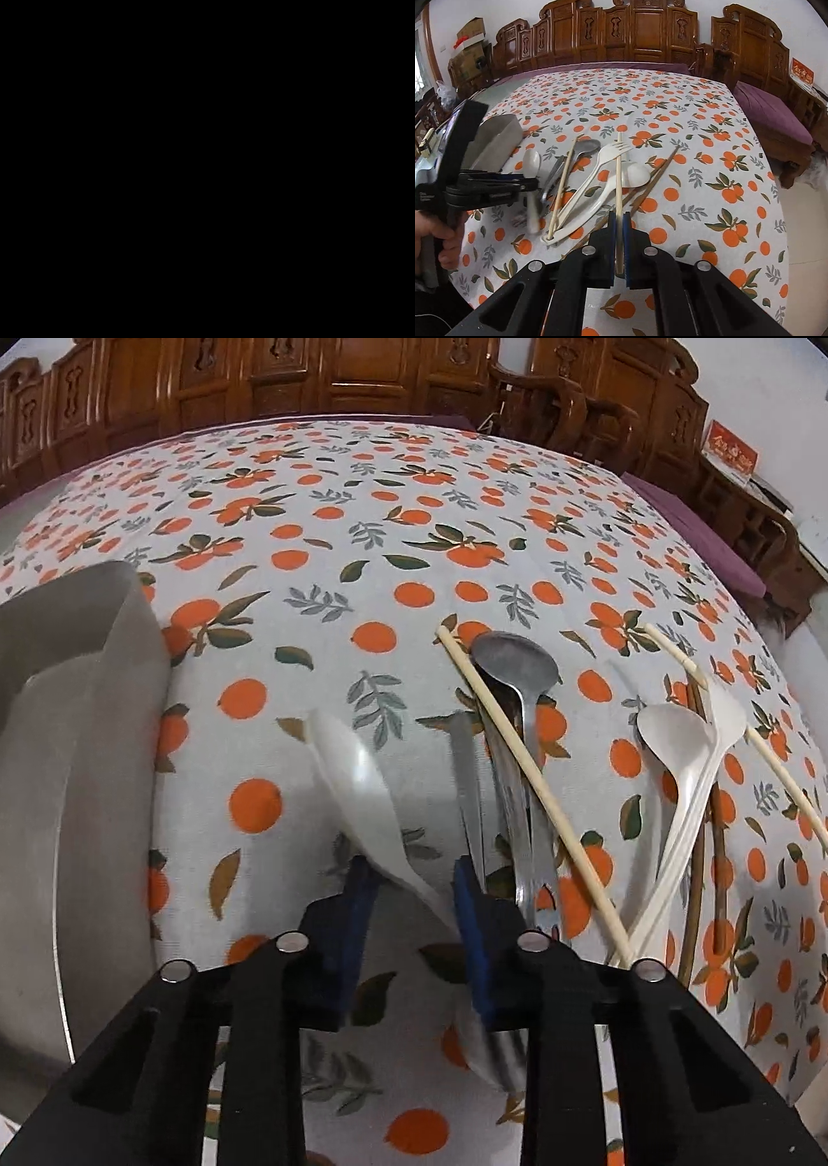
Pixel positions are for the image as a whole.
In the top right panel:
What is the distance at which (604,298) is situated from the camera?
0.459ft

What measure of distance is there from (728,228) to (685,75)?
1.880ft

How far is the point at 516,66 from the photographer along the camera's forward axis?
1325mm

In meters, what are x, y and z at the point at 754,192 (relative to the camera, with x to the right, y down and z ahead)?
(0.215, 0.036, 0.213)

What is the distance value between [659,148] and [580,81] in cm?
41.6

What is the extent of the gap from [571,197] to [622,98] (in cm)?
29.5

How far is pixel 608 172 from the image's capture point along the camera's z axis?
253mm

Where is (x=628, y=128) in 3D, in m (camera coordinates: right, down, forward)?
(0.014, -0.076, 0.324)

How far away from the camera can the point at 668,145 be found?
287 millimetres

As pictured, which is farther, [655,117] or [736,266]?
[655,117]

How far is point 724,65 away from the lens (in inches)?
24.05

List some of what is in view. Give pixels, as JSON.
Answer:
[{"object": "pale bamboo chopstick", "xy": [618, 182]}]

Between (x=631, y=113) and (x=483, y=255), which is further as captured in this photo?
(x=631, y=113)

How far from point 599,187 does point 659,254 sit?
169 mm

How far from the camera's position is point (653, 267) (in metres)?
0.069

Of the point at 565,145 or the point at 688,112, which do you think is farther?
the point at 688,112

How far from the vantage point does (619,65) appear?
1021 millimetres

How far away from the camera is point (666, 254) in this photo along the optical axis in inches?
2.93
